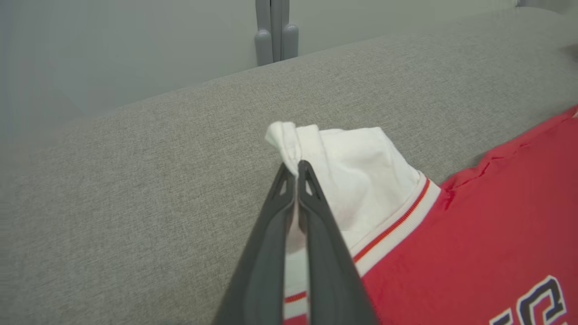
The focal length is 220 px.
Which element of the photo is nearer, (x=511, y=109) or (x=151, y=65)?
(x=511, y=109)

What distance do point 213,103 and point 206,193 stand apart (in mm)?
97

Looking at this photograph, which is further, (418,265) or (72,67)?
(72,67)

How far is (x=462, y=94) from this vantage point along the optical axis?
9.09 inches

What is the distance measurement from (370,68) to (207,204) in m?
0.23

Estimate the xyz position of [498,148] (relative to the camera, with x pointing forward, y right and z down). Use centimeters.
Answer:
(19.2, 18.9, -0.5)

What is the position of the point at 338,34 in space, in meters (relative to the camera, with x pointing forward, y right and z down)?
(0.567, 0.129, -0.314)

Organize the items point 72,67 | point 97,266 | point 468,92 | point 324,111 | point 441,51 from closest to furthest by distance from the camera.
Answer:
point 97,266
point 324,111
point 468,92
point 441,51
point 72,67

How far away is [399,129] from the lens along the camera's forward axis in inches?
7.93

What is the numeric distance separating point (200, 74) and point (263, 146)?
0.41 meters

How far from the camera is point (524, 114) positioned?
222 millimetres

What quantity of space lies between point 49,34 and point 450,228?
1.950 feet

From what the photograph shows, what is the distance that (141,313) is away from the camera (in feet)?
0.41

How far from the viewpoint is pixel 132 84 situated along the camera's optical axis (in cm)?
45.5

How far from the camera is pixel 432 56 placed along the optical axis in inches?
10.66

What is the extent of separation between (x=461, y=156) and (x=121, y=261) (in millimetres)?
276

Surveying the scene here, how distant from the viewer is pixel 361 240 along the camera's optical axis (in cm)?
14.5

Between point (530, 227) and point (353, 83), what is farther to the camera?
point (353, 83)

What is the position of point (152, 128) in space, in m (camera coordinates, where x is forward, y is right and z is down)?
(0.199, -0.126, -0.024)

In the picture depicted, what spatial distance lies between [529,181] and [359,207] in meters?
0.16

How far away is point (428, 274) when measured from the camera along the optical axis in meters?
0.14

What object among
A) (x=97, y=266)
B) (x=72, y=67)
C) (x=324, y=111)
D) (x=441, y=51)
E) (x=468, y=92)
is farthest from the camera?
(x=72, y=67)

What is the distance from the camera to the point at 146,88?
1.558ft
